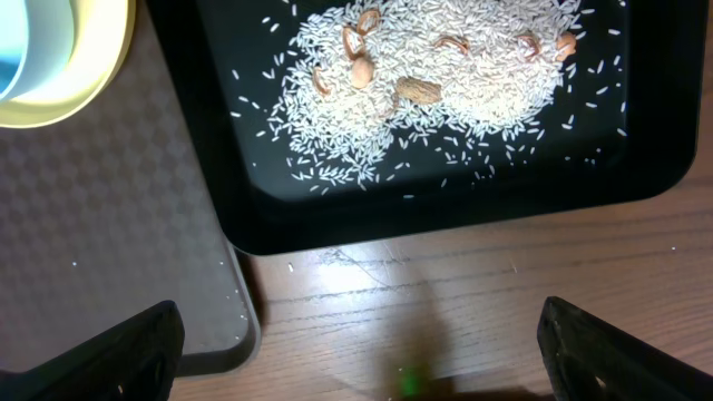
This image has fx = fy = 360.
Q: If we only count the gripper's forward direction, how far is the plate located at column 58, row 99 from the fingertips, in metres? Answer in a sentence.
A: Counting only the direction the gripper points, the plate located at column 58, row 99 is ahead of the jaw tips by 0.174 metres.
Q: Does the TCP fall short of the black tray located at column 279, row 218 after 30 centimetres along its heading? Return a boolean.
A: false
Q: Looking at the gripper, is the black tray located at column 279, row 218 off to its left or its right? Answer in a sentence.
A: In the photo, the black tray located at column 279, row 218 is found to the left of the gripper.
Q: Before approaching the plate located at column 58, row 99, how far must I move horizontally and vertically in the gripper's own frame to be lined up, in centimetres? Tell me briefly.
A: Shift 20.0 centimetres to the left and 3.2 centimetres up.
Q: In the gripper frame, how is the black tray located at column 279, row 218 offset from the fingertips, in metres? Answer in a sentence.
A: Move the gripper 0.055 metres to the left, 0.051 metres down and 0.161 metres forward.
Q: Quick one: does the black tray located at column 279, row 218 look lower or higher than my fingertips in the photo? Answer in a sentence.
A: The black tray located at column 279, row 218 is higher in the photo.
